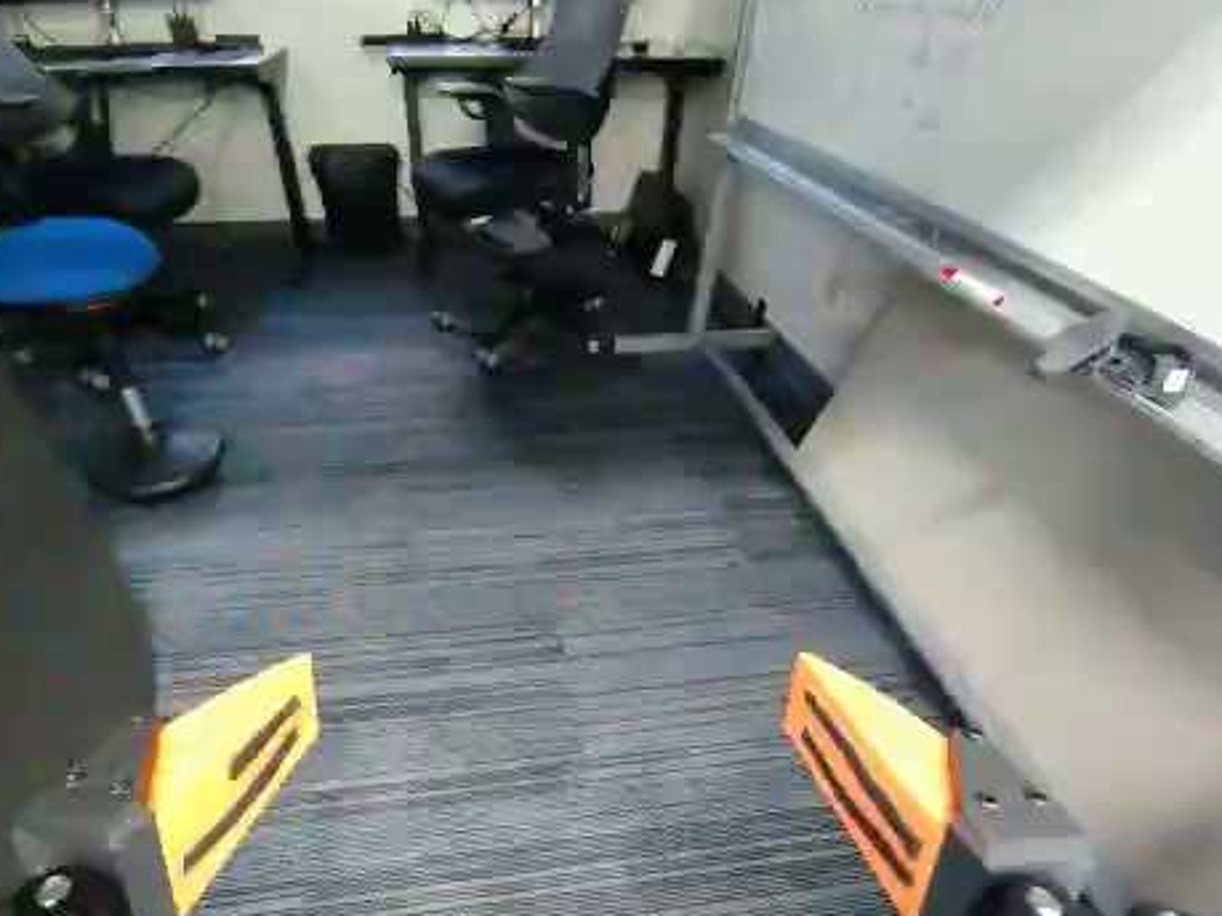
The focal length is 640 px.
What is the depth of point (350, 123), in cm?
269.5
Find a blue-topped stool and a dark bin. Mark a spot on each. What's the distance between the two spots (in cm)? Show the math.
Blue-topped stool: at (62, 278), depth ≈ 122.2 cm
Dark bin: at (358, 177), depth ≈ 265.1 cm
Gap in the image plane ≈ 99.8 cm
Depth gap = 265.1 - 122.2 = 142.9 cm
Total distance = √(gap in the image plane² + depth gap²) = √(99.8² + 142.9²) = 174.3 cm
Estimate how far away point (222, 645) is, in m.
1.231
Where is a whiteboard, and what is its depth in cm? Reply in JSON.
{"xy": [1103, 62], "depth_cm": 72.4}
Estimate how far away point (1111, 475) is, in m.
0.917
